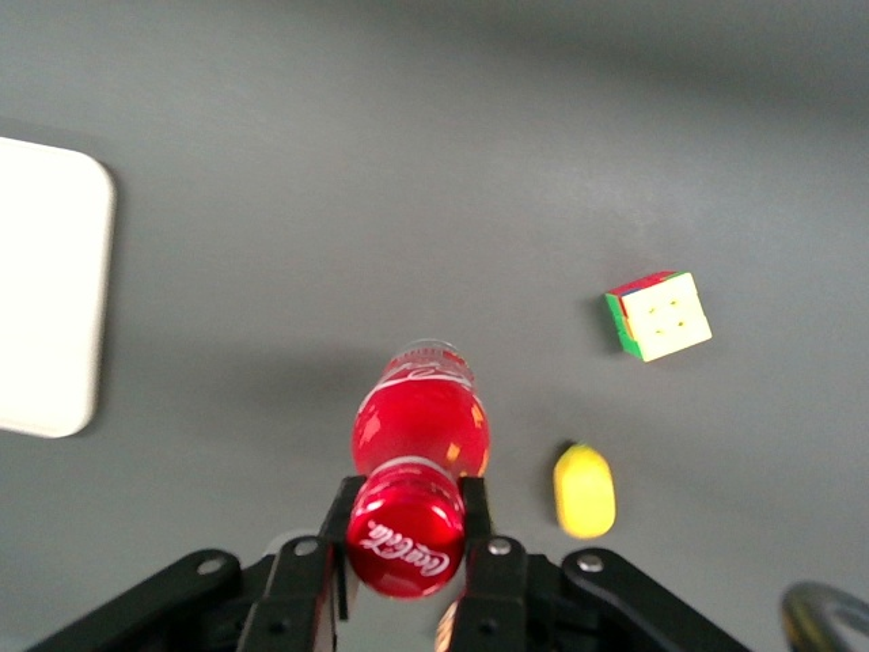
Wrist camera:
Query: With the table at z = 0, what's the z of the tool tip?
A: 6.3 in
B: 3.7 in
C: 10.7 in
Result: C: 10.7 in
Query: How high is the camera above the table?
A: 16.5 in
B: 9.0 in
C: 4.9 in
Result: A: 16.5 in
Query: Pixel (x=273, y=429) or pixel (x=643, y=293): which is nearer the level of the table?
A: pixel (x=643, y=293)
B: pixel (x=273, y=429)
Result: B: pixel (x=273, y=429)
